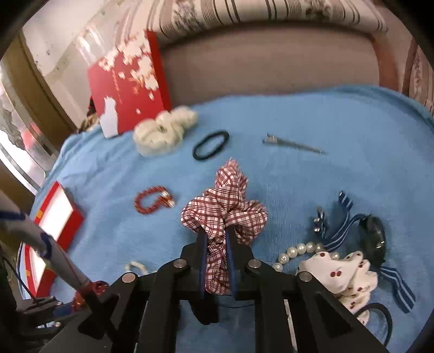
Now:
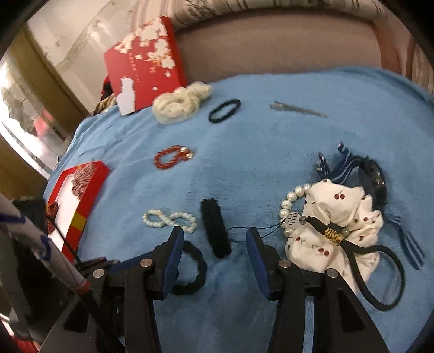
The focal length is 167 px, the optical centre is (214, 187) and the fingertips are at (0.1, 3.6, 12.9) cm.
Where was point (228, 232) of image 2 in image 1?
[214, 296]
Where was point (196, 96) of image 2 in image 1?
[180, 126]
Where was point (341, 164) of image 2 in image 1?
[341, 224]
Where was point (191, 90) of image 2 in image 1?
[174, 118]
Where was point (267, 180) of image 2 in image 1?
[257, 239]
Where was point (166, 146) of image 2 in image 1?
[147, 186]
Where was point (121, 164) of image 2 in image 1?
[101, 201]
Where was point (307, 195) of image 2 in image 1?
[301, 264]
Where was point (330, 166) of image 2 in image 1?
[328, 222]
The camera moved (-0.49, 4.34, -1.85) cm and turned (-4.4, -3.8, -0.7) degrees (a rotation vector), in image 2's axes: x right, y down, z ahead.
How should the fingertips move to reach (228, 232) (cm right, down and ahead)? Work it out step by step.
Match in image 1: (214, 296)
Lens distortion: too large to triangulate
Depth by eye ≈ 14.8 cm
Right of the camera = (x - centre x) * depth / focal length = (228 - 214) * 14.8 / 167 = 1.2 cm
Down from the camera = (y - centre y) * depth / focal length = (232 - 187) * 14.8 / 167 = 4.0 cm
From the fingertips = (right, down, depth) - fingertips = (1.2, 4.0, 14.8) - (0.1, 3.6, 12.9) = (1.1, 0.4, 1.9) cm
Is that point where the fingertips would close? no
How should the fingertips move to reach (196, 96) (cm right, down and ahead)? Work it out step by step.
Match in image 1: (180, 126)
Lens distortion: too large to triangulate
Depth by eye ≈ 26.6 cm
Right of the camera ≈ -3.2 cm
Down from the camera ≈ -16.2 cm
From the fingertips = (right, down, depth) - fingertips = (-3.2, -16.2, 26.6) - (0.1, 3.6, 12.9) = (-3.3, -19.8, 13.7) cm
Is that point where the fingertips would close? no
